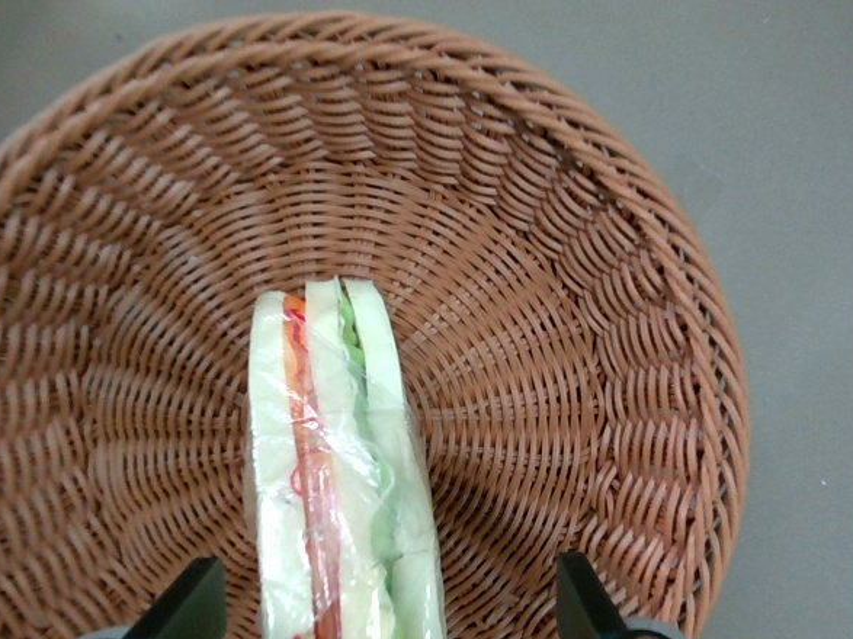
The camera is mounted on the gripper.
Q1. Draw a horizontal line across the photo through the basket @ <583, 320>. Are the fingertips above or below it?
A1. below

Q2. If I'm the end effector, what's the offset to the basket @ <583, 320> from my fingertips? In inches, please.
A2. 3 right, 2 up and 3 forward

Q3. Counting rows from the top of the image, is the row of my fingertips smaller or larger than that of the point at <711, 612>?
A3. smaller

